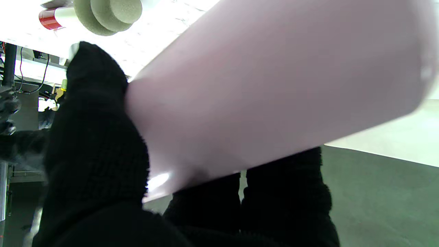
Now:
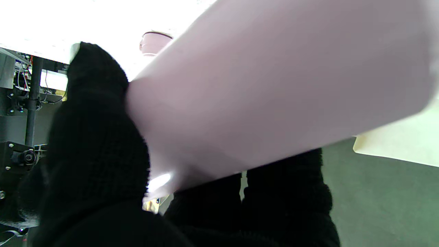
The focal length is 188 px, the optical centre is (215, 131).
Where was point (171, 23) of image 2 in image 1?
[149, 18]
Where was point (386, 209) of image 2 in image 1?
[348, 195]
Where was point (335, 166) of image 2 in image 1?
hidden
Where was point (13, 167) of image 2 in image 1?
out of view
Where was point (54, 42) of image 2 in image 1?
[29, 30]
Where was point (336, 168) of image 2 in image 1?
hidden
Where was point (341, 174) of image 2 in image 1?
hidden
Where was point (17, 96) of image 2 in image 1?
out of view
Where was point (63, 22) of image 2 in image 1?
[39, 11]
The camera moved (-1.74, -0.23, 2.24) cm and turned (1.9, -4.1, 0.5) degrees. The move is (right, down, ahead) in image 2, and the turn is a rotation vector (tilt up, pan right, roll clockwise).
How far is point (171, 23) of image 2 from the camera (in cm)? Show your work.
In image 1: (149, 18)
Lens distortion: small
Corrected for the turn = (149, 18) rotated by (-1.9, 4.1, -0.5) degrees = (164, 29)
Parallax in x = 164 − 171 = -7 px, too small to triangulate
Depth ≈ 29.7 cm
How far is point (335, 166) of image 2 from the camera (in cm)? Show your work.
In image 1: hidden, so can't triangulate
Depth ≈ 51.0 cm
